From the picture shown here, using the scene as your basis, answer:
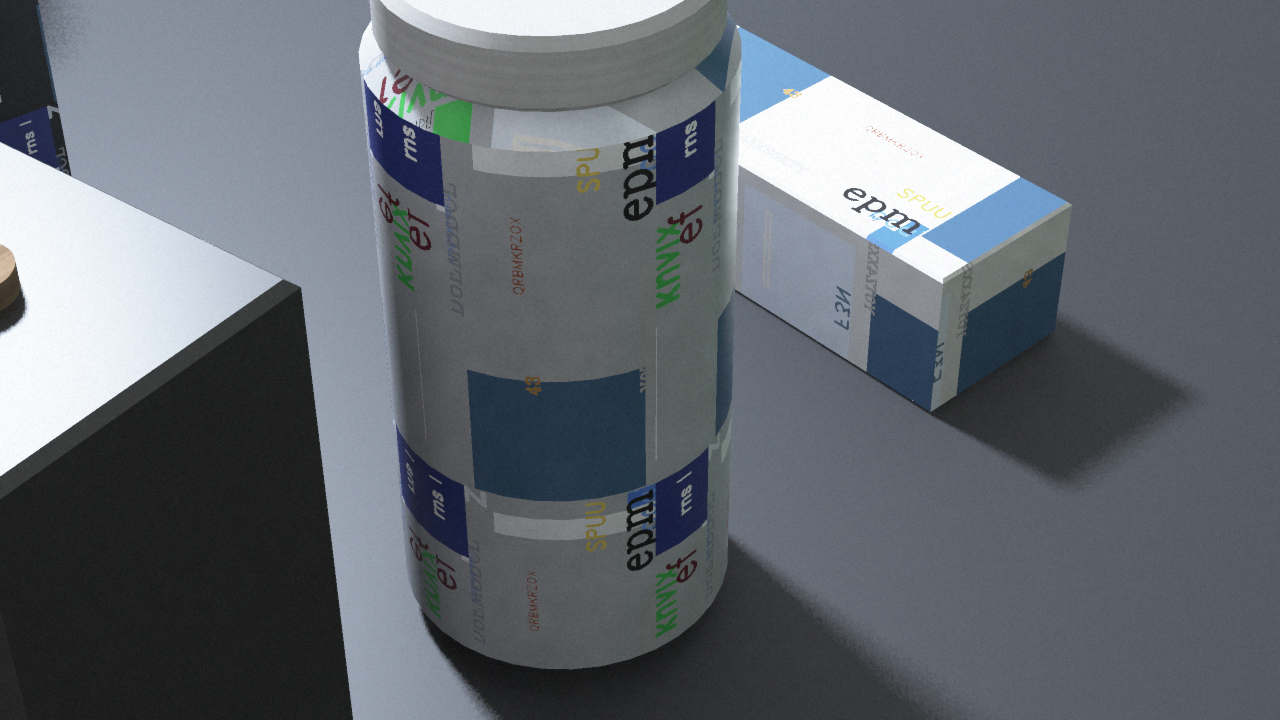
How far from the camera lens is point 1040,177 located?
2.040 ft

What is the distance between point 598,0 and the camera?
1.285 feet

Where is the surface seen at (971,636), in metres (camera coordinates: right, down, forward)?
(0.071, 0.059, 0.486)

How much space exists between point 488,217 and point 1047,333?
0.684 ft

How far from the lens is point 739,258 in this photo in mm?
574

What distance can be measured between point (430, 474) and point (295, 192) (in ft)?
0.610

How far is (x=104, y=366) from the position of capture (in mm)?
363

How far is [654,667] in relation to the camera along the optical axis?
0.480m

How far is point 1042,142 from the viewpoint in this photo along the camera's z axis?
63.5 cm

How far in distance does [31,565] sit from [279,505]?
5.8cm

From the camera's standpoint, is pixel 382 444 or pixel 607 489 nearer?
pixel 607 489

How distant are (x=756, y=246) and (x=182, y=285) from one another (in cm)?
21.5

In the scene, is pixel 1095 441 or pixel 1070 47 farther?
pixel 1070 47

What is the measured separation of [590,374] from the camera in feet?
1.388

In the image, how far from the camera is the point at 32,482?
346 millimetres

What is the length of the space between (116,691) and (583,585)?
4.20 inches

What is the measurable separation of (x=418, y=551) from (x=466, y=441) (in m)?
0.044

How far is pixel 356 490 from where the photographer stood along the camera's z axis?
523 millimetres

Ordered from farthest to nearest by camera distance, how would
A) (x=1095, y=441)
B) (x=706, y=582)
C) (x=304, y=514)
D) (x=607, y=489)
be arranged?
(x=1095, y=441), (x=706, y=582), (x=607, y=489), (x=304, y=514)

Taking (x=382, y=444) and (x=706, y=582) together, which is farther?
(x=382, y=444)

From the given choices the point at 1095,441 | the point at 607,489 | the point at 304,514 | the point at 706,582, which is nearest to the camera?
the point at 304,514

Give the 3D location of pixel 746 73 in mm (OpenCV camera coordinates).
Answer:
(27, -74, 589)

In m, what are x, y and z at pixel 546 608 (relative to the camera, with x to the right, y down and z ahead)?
(-0.019, 0.050, 0.460)
